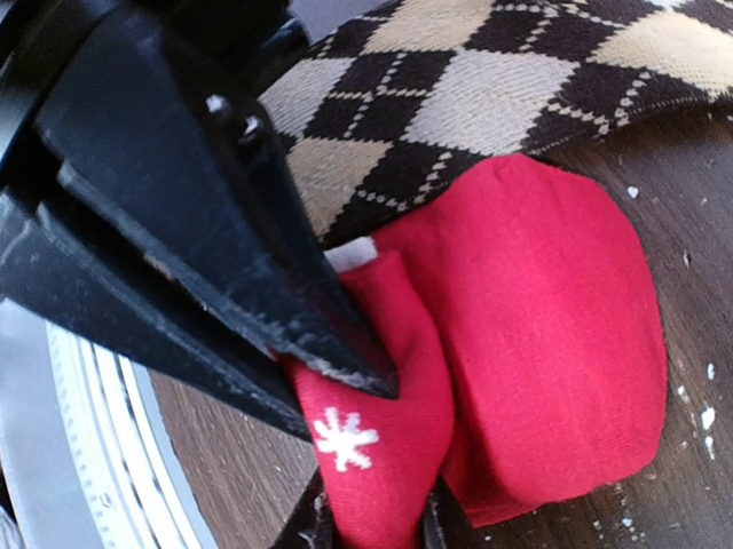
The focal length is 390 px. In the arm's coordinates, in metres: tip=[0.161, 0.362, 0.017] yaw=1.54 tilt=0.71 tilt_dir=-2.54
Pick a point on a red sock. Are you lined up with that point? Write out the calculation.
Red sock: at (507, 296)
Spot straight below the gripper: (397, 466)
Gap right in the image ≈ 0.035 m
Gap up in the image ≈ 0.047 m
Image right, in the arm's axes = (cos(yaw), sin(yaw)) = (cos(1.54), sin(1.54)) = (0.031, 1.000)
Image up, in the arm's axes = (-sin(yaw), cos(yaw)) = (-1.000, 0.031)
Move = gap right × image right + gap up × image up = 0.035 × (0.031, 1.000) + 0.047 × (-1.000, 0.031) = (-0.046, 0.036) m
Goal = tip + move = (0.161, 0.362) + (-0.046, 0.036) = (0.115, 0.398) m
Distance to move = √((-0.046)² + 0.036²) = 0.058 m
Lined up (within 0.02 m)? 0.058 ≥ 0.02, so no
